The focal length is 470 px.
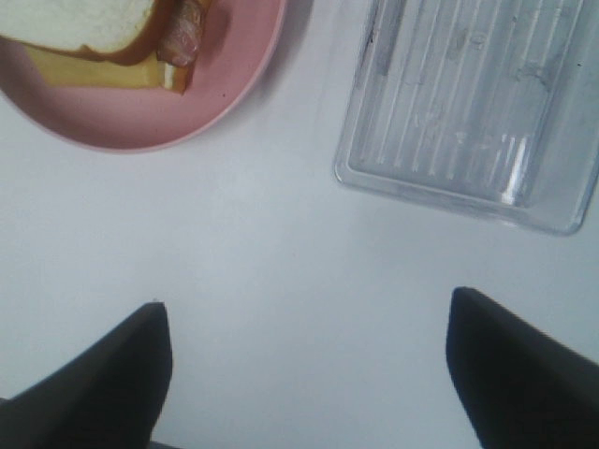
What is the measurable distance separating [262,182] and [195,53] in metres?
0.090

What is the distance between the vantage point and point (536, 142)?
0.945 feet

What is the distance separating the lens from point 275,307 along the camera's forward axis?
323 mm

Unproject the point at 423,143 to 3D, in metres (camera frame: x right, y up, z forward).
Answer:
(0.078, 0.040, 0.296)

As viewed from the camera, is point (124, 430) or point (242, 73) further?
point (242, 73)

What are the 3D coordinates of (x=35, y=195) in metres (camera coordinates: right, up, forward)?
(-0.186, 0.009, 0.333)

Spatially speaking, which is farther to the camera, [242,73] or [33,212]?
[33,212]

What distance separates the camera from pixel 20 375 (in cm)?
35.4

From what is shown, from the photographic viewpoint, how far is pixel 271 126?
0.306 m

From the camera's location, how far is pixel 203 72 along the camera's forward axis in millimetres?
301

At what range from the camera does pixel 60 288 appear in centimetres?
34.0

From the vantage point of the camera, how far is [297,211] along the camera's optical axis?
0.312 m

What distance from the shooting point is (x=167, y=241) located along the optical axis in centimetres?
32.6

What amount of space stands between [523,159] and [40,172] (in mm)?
321

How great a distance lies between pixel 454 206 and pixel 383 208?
0.044 metres

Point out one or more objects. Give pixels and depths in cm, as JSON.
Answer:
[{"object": "plate", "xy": [140, 127], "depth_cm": 30.7}]

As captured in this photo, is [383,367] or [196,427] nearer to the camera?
[383,367]

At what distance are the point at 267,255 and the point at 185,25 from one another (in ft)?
0.499
